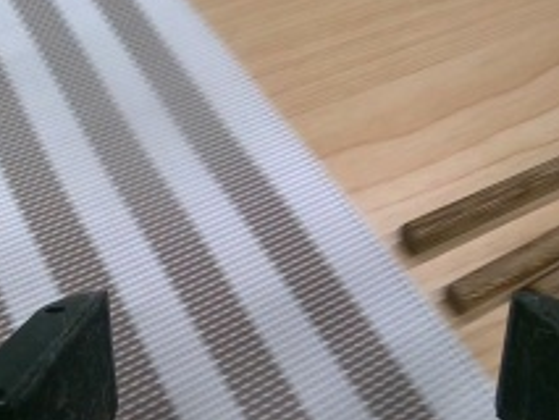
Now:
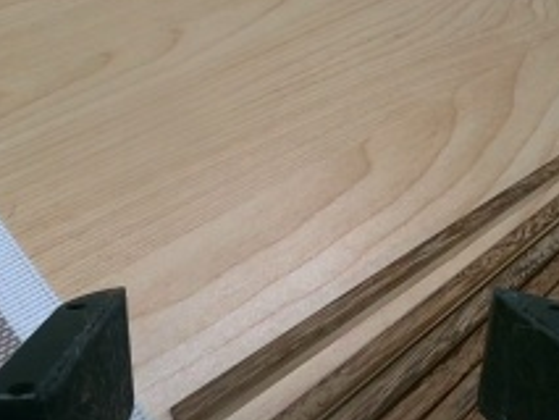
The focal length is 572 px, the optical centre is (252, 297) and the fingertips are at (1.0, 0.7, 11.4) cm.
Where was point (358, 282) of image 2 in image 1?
out of view
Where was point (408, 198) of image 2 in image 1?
out of view
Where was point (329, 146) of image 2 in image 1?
out of view
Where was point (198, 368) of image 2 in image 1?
[427, 197]
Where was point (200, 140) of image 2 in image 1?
out of view
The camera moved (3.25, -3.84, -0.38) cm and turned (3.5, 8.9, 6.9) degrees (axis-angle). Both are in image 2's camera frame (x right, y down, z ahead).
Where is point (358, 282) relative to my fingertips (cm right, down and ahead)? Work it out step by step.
Same point in image 1: out of view, so can't triangulate
Depth ≈ 17.3 cm
Right of the camera = (x - centre x) * depth / focal length = (358 - 252) * 17.3 / 572 = 3.2 cm
Down from the camera = (y - centre y) * depth / focal length = (282 - 297) * 17.3 / 572 = -0.5 cm
Offset = (right, down, depth) - fingertips = (3.2, -0.5, 17.3) - (1.0, 0.7, 11.4) = (2.2, -1.2, 5.9) cm
Is that point where the fingertips would close? no
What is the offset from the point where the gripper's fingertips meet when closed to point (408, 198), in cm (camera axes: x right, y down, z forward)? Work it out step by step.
Same point in image 1: out of view, so can't triangulate
Depth ≈ 19.6 cm
Right of the camera = (x - centre x) * depth / focal length = (408 - 252) * 19.6 / 572 = 5.3 cm
Down from the camera = (y - centre y) * depth / focal length = (198 - 297) * 19.6 / 572 = -3.4 cm
Offset = (right, down, depth) - fingertips = (5.3, -3.4, 19.6) - (1.0, 0.7, 11.4) = (4.3, -4.1, 8.2) cm
Is that point where the fingertips would close? no
